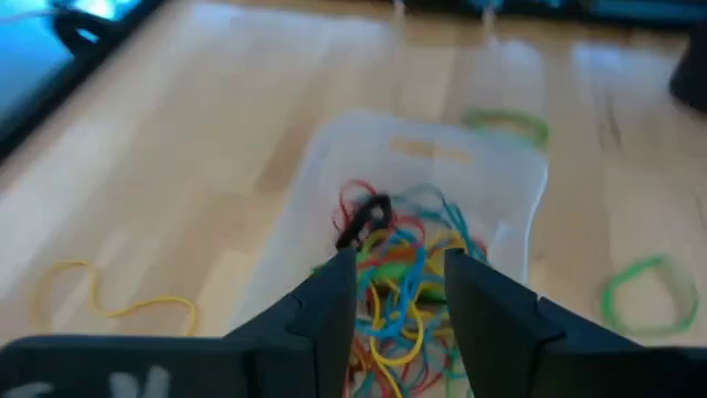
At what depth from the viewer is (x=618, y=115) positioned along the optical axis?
332 millimetres

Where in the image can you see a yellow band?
(108, 313)

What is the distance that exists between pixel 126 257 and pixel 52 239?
68mm

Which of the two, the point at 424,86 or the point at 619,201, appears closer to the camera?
the point at 619,201

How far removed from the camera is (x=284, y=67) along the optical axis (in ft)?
1.269

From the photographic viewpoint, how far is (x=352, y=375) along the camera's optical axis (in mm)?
207

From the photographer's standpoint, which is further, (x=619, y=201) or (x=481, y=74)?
(x=481, y=74)

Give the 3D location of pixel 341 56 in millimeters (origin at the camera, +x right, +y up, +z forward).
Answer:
(-16, 161, 393)

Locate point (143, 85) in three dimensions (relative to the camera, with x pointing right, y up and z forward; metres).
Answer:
(-0.229, 0.125, 0.380)

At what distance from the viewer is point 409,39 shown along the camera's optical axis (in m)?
0.406

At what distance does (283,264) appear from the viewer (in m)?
0.262

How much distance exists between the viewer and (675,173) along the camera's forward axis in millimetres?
294

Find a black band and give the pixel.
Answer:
(367, 221)

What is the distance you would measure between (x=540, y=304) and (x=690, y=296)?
10.16 inches

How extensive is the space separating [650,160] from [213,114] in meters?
0.398

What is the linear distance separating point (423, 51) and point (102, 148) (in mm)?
339

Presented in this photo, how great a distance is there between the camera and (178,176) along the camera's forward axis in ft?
1.019

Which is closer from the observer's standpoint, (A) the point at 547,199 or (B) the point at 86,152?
(A) the point at 547,199

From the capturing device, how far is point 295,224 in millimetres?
280
